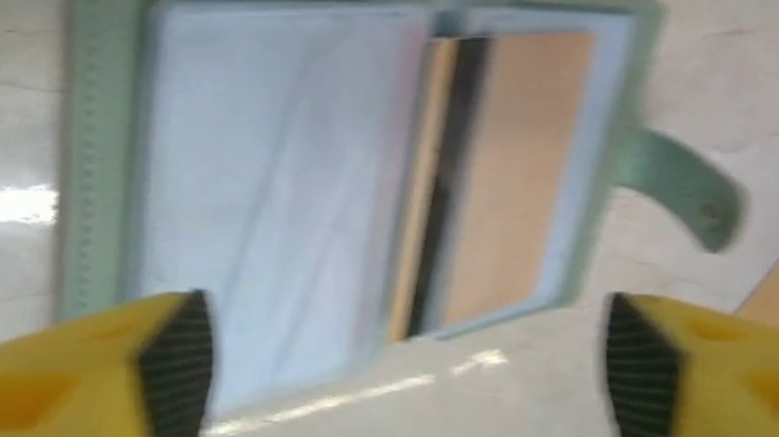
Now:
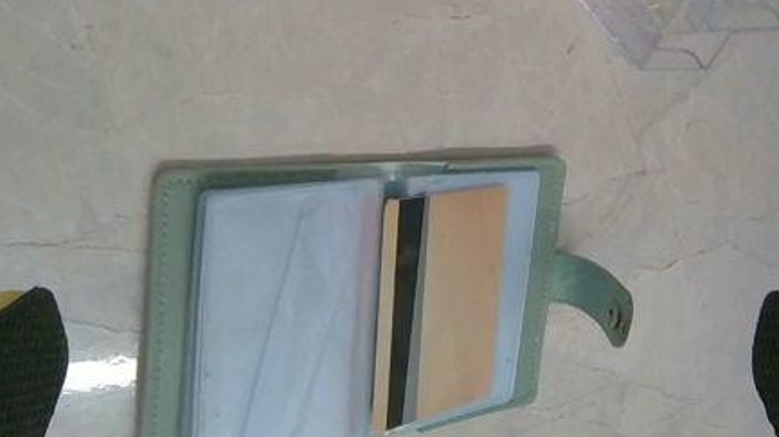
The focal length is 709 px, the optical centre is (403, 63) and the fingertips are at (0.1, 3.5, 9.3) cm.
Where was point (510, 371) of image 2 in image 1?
[557, 268]
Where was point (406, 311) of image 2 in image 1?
[442, 195]
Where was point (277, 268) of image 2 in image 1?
[270, 126]
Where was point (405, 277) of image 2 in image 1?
[447, 150]
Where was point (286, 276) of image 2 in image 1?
[284, 139]
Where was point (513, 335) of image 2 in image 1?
[568, 226]
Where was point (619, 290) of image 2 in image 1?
[717, 180]
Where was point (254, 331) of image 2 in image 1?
[232, 214]
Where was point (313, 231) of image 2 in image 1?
[326, 74]
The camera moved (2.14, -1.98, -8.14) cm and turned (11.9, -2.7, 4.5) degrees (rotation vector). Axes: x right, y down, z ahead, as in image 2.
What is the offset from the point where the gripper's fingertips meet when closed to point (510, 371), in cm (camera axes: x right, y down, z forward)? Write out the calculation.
Same point in image 1: (557, 268)
Lens distortion: small
Without the rotation = (557, 268) rotated by (-11.9, 2.7, -4.5) degrees = (631, 428)
Disparity in x = 631 - 510 = 121 px
Pixels from centre = 631 - 403 = 228 px
Depth = (focal length · move right - pixels from centre · move ahead) / disparity = (709 · 2.14 - 228 · (-8.14)) / 121 = (1517.26 - (-1855.92)) / 121 = 3373.18 / 121 = 27.9 cm
Right of the camera = (x - centre x) · depth / focal length = (510 - 403) · 27.9 / 709 = 4.2 cm
Down from the camera = (y - centre y) · depth / focal length = (371 - 63) · 27.9 / 709 = 12.1 cm
Offset = (right, down, depth) - fingertips = (4.2, 12.1, 27.9) - (0.1, 3.5, 9.3) = (4.1, 8.6, 18.6) cm
Between the fingers? no
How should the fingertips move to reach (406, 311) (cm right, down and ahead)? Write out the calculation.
Same point in image 1: (442, 195)
Lens distortion: small
Without the rotation = (442, 195) rotated by (-11.9, 2.7, -4.5) degrees = (496, 352)
Disparity in x = 496 - 406 = 90 px
Pixels from centre = 496 - 403 = 93 px
Depth = (focal length · move right - pixels from centre · move ahead) / disparity = (709 · 2.14 - 93 · (-8.14)) / 90 = (1517.26 - (-757.02)) / 90 = 2274.28 / 90 = 25.3 cm
Right of the camera = (x - centre x) · depth / focal length = (406 - 403) · 25.3 / 709 = 0.1 cm
Down from the camera = (y - centre y) · depth / focal length = (311 - 63) · 25.3 / 709 = 8.8 cm
Offset = (right, down, depth) - fingertips = (0.1, 8.8, 25.3) - (0.1, 3.5, 9.3) = (0.0, 5.3, 16.0) cm
Between the fingers? no
